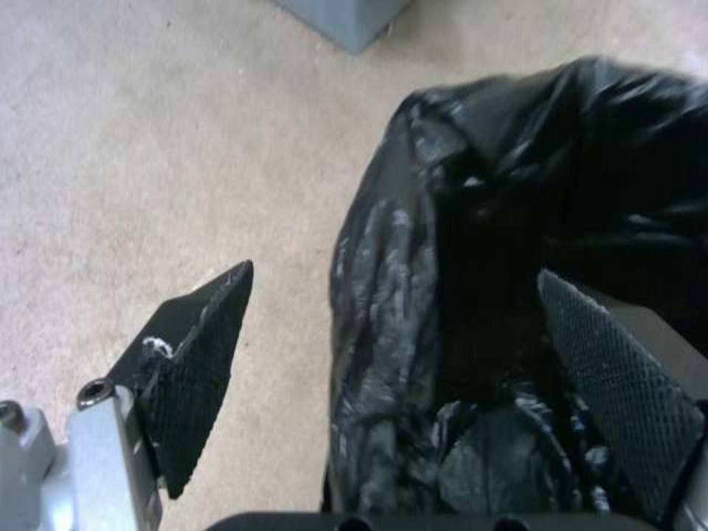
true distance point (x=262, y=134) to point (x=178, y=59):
183 millimeters.
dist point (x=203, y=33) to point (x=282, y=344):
426 millimeters.
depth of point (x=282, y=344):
385 millimeters.
